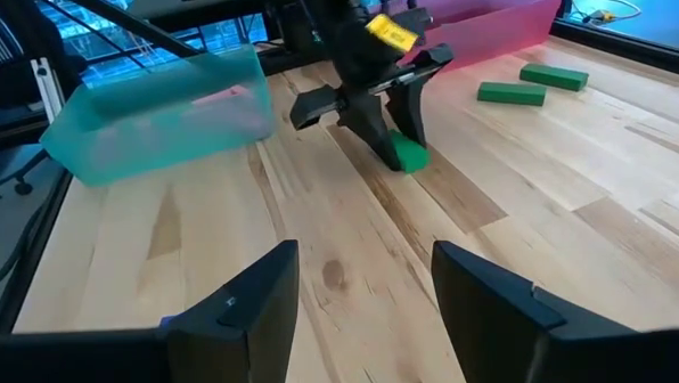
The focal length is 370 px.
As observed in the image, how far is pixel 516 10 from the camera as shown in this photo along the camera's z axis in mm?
513

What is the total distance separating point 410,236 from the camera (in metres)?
0.304

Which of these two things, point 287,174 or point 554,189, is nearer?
point 554,189

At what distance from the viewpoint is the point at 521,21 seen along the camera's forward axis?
1.725 feet

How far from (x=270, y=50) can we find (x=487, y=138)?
1.402ft

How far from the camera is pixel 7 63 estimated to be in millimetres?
1940

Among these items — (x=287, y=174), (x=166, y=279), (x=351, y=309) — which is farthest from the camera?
(x=287, y=174)

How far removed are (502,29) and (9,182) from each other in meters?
2.813

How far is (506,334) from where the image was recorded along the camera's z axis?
0.070 m

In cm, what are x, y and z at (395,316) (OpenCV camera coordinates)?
(3.8, 8.5, 25.1)

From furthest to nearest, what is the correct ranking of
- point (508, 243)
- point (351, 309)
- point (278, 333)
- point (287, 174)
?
point (287, 174)
point (508, 243)
point (351, 309)
point (278, 333)

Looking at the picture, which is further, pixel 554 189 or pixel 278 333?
pixel 554 189

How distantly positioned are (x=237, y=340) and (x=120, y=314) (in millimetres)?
286

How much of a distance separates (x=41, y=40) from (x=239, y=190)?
0.376 m

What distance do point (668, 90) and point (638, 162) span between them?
0.157 metres

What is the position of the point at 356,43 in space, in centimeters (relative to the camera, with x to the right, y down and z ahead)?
(1.5, -13.1, 32.8)

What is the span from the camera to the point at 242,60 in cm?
56.1

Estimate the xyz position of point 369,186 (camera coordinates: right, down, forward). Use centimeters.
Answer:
(2.9, -0.5, 36.2)

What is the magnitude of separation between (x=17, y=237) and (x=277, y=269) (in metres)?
0.425

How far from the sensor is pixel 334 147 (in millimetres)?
424

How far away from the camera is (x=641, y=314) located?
22.7 centimetres

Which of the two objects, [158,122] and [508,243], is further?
[158,122]

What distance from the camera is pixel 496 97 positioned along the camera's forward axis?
44.6cm
